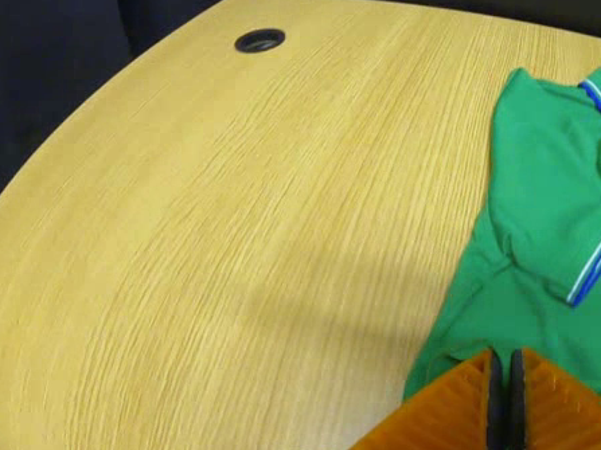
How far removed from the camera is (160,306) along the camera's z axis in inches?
9.13

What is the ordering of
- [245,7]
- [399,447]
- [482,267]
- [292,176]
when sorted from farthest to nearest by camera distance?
[245,7] > [292,176] > [482,267] > [399,447]

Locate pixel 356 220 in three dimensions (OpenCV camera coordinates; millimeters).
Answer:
(32, -3, 242)

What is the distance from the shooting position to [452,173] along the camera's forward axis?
0.252m

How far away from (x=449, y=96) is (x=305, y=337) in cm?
23.1

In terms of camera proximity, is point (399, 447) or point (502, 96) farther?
point (502, 96)

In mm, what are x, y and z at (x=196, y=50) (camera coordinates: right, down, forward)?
(-127, -191, 415)

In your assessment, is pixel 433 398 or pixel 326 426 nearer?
pixel 433 398

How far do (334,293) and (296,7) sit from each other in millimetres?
405

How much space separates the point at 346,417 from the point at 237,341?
0.218 ft

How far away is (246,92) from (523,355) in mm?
304

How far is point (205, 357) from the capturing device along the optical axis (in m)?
0.209

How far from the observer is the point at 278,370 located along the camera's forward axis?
0.650 feet

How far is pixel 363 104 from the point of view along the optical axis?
312 mm

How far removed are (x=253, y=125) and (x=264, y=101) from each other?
34mm

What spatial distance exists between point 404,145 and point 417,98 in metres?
0.062

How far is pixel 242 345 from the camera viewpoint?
0.209m

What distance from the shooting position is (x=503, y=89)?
0.288 metres

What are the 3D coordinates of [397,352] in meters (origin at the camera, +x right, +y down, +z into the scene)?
(0.040, 0.067, 0.190)

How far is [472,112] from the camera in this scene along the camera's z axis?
28.8cm

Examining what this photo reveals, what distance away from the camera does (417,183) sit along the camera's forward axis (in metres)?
0.252

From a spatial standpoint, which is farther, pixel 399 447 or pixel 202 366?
pixel 202 366

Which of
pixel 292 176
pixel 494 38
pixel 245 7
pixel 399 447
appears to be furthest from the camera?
pixel 245 7
